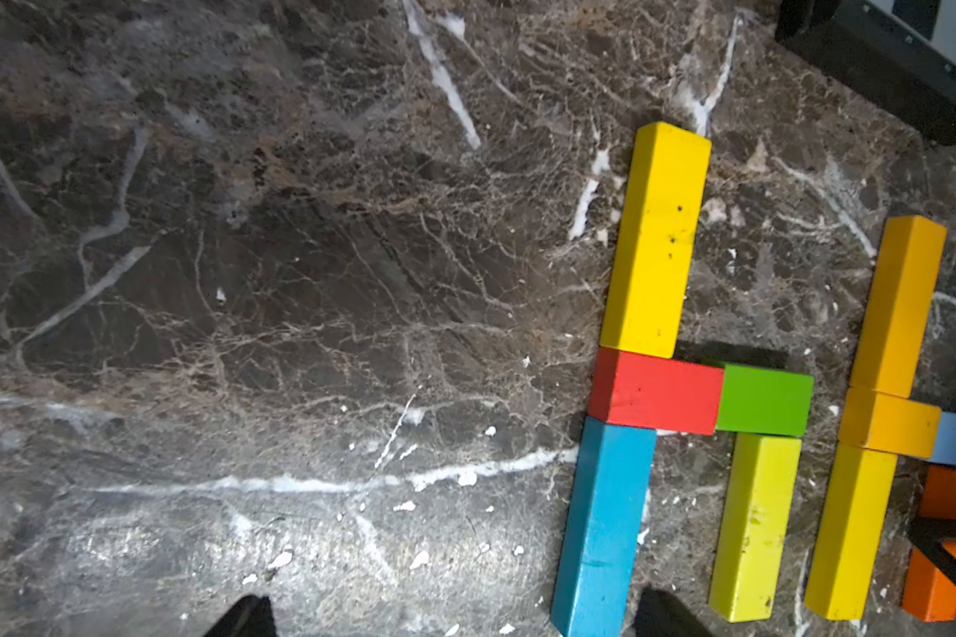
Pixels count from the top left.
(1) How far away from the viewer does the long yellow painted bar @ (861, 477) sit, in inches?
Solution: 10.5in.
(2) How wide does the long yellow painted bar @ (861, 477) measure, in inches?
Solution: 1.3in.
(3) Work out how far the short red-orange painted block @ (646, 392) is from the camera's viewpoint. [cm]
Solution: 21.1cm.
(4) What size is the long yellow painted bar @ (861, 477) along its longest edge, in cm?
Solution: 9.1cm.
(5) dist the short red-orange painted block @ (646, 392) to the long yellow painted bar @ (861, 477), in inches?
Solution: 6.2in.
